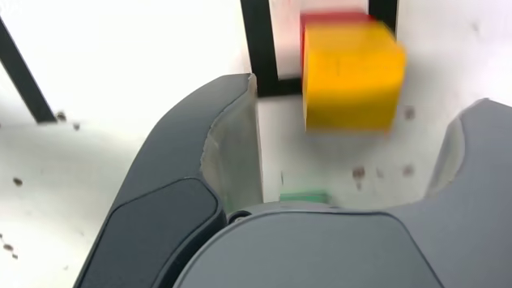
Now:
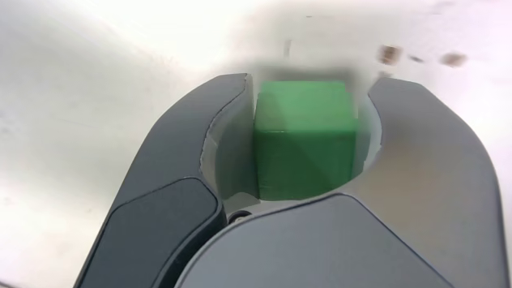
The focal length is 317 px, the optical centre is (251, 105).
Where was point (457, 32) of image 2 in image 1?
[405, 155]
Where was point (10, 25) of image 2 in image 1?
[85, 180]
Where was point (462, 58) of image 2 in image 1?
[414, 169]
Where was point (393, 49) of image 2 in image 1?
[360, 170]
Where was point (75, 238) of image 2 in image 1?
out of view
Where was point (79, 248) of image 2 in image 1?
out of view
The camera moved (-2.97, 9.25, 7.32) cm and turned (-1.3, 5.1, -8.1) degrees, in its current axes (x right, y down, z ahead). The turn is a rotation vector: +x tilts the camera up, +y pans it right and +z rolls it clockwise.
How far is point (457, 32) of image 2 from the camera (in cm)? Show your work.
Match in image 1: (405, 155)
Lens distortion: small
With the camera's turn undone = (405, 155) rotated by (1.3, -5.1, 8.1) degrees = (363, 164)
Shift in y = 164 − 32 = 132 px
Pixels from centre = 164 − 105 = 59 px
Depth = (focal length × move down − pixels from centre × move ahead) ÷ shift = (317 × 9.25 − 59 × 7.32) ÷ 132 = (2932.25 − 431.88) ÷ 132 = 2500.37 ÷ 132 = 18.9 cm
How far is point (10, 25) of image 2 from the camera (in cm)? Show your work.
Match in image 1: (85, 180)
Lens distortion: small
With the camera's turn undone = (85, 180) rotated by (1.3, -5.1, 8.1) degrees = (39, 149)
Shift in y = 149 − 25 = 124 px
Pixels from centre = 149 − 105 = 44 px
Depth = (focal length × move down − pixels from centre × move ahead) ÷ shift = (317 × 9.25 − 44 × 7.32) ÷ 124 = (2932.25 − 322.08) ÷ 124 = 2610.17 ÷ 124 = 21.0 cm
